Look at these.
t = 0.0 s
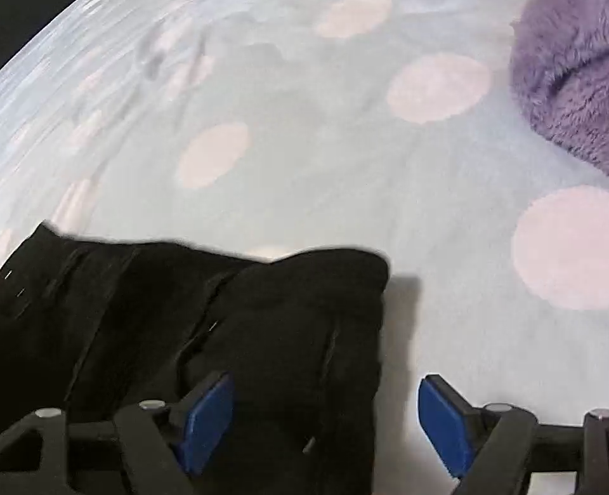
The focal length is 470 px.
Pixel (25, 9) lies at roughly 72.7 inches from the camera.
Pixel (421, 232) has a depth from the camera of 9.8 inches.
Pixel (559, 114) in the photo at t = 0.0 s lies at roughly 8.9 inches from the camera.
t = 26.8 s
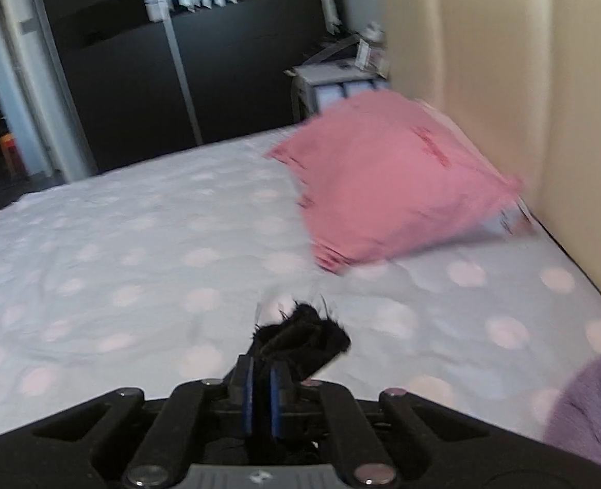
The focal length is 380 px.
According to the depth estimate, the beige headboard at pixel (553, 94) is 22.6 inches from the camera.
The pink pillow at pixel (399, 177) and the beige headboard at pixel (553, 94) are 14.3 inches apart.
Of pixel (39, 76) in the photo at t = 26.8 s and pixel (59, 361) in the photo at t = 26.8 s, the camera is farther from pixel (39, 76) in the photo at t = 26.8 s.
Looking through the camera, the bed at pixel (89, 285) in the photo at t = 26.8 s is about 31.3 inches away.
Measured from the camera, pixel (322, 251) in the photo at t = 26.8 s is 29.6 inches away.
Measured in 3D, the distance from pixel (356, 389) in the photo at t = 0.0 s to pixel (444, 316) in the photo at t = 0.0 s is 2.6 inches.
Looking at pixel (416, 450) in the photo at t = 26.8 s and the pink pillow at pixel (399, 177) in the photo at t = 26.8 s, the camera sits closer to pixel (416, 450) in the photo at t = 26.8 s.
